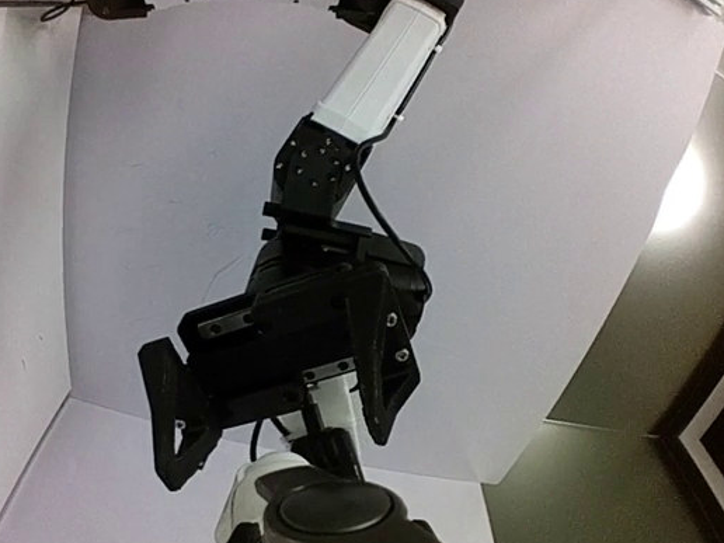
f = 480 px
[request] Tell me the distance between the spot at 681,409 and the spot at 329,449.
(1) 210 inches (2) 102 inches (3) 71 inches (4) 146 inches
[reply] 3
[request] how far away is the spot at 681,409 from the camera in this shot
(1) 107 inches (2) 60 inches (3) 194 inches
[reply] 2
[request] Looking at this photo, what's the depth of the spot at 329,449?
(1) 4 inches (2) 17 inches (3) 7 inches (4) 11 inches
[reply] 4
